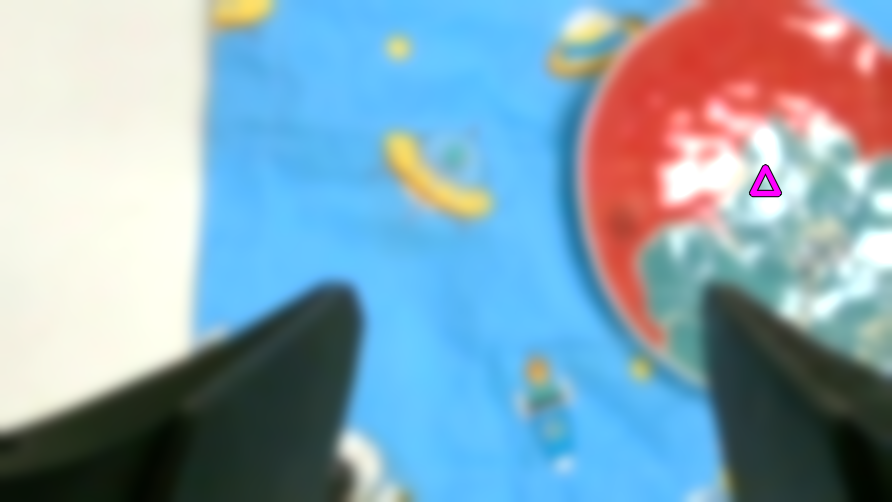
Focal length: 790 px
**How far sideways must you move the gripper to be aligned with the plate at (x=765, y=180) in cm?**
12 cm to the right

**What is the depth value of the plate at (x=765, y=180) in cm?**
42 cm

